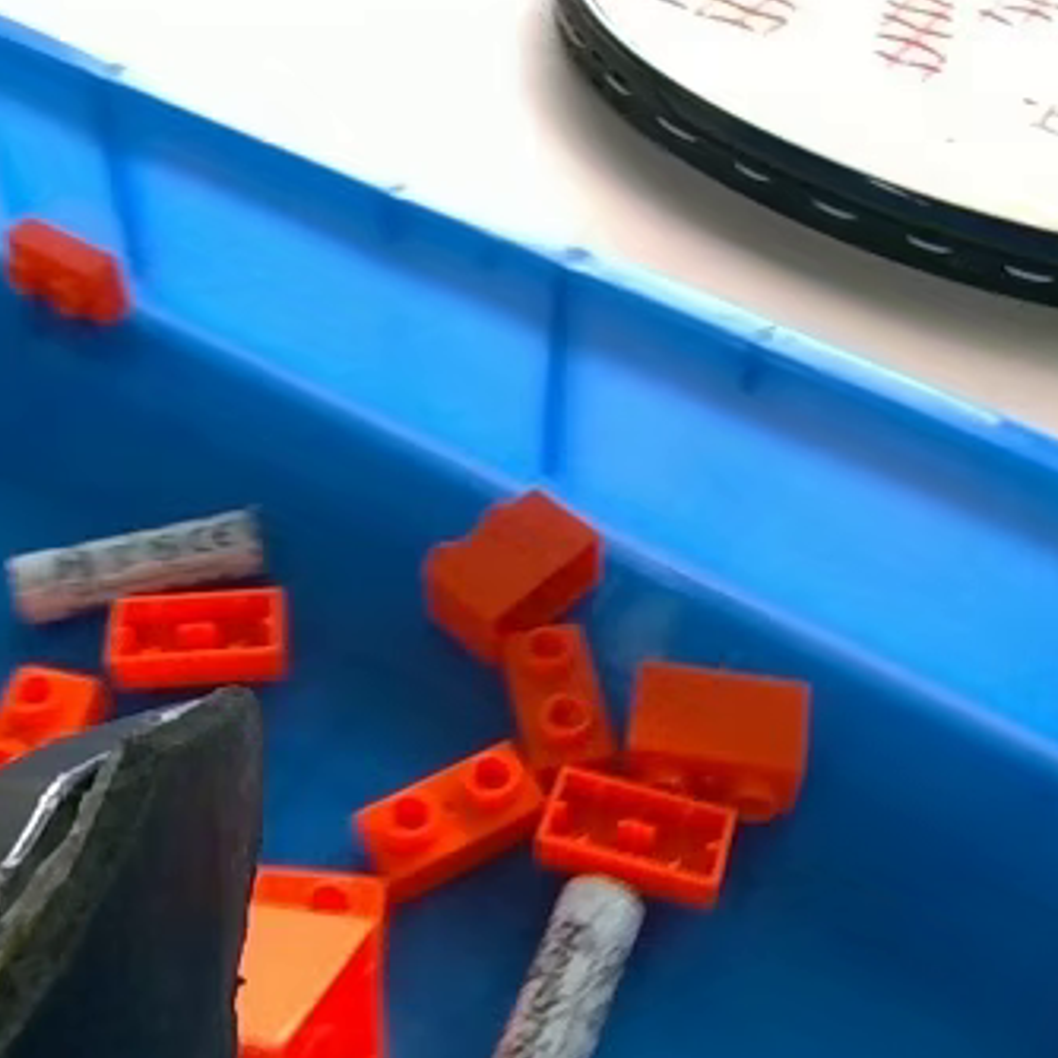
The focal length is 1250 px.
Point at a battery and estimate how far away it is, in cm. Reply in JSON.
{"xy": [543, 1056], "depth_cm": 17.0}
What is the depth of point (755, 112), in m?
0.34
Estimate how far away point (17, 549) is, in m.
0.24
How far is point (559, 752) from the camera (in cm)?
19.9
